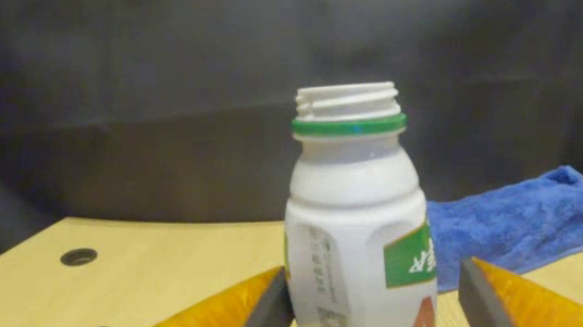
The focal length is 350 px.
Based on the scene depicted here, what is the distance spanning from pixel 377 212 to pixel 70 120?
21.74 inches

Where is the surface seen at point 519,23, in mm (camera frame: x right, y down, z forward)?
(326, -228, 386)

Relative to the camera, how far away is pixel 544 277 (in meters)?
0.257

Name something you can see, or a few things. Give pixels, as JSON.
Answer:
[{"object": "white water bottle", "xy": [361, 266]}]

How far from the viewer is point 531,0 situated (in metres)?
0.373

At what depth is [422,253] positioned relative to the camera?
0.111 m

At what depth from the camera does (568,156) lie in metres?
0.443

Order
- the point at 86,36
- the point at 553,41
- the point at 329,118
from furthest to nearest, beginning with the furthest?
the point at 86,36, the point at 553,41, the point at 329,118

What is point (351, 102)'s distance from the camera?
4.06 inches

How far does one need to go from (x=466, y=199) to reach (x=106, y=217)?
573mm

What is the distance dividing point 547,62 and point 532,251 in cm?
33.4

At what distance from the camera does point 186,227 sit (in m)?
0.524

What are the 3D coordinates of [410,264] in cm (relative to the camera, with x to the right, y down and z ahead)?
(3.9, 4.0, 10.9)

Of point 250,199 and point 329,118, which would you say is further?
point 250,199

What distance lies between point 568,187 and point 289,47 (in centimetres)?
41.8

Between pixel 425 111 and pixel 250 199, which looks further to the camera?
pixel 250 199

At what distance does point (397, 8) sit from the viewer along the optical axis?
0.398 m

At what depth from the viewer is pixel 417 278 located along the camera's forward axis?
0.365 feet
